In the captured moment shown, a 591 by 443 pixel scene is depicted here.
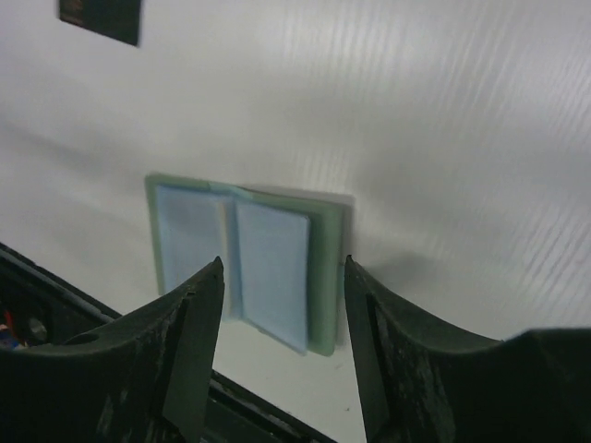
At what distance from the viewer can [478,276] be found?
0.193m

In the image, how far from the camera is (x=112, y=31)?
255mm

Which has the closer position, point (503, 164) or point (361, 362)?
point (361, 362)

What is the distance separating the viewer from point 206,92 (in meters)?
0.235

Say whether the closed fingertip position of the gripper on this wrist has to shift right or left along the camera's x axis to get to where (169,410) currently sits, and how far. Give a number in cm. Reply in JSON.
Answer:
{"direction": "left", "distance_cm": 2.5}

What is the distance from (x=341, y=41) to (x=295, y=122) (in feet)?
0.162

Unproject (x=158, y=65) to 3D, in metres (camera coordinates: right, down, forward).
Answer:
(-0.095, -0.108, 0.246)

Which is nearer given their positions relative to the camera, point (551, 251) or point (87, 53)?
point (551, 251)

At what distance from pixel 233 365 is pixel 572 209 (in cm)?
25.7

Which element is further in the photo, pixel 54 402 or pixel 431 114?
pixel 431 114

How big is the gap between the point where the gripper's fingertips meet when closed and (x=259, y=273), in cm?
9.4

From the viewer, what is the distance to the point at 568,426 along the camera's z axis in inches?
1.26

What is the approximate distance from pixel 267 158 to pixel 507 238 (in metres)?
0.143

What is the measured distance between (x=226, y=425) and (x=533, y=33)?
1.182 ft

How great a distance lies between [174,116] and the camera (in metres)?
0.252

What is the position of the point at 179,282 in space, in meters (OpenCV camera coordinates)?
(-0.094, 0.047, 0.286)

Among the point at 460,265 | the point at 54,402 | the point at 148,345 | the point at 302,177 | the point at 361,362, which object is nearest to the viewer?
the point at 54,402

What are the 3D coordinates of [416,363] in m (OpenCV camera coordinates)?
(0.020, 0.024, 0.061)

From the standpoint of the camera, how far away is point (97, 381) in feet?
0.184

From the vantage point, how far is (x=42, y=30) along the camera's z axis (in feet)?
0.933

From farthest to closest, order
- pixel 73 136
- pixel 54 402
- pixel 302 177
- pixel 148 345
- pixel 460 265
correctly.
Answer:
1. pixel 73 136
2. pixel 302 177
3. pixel 460 265
4. pixel 148 345
5. pixel 54 402

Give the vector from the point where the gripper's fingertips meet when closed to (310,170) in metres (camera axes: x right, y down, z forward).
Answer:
(0.014, -0.052, 0.070)

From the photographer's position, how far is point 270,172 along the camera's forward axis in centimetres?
23.1

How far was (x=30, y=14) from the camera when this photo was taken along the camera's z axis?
28.6 cm

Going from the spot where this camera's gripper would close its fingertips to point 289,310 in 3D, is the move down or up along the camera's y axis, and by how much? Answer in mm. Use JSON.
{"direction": "down", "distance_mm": 35}

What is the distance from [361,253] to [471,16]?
0.132 meters

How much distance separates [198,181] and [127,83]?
0.293 feet
